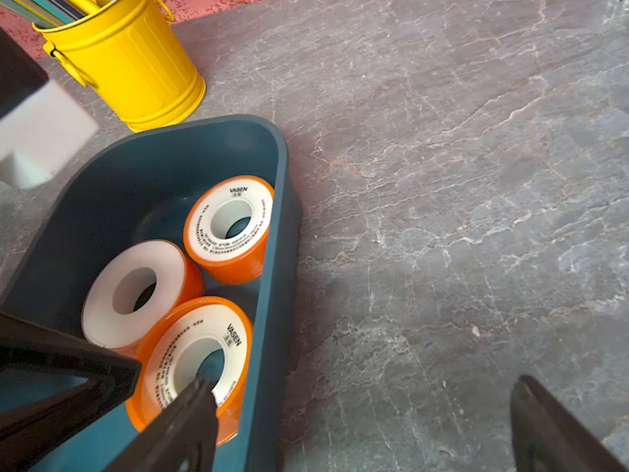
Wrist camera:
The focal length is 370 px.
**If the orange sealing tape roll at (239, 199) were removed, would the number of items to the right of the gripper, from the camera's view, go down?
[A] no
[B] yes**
[A]

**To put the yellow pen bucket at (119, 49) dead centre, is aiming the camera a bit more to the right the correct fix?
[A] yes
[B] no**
[B]

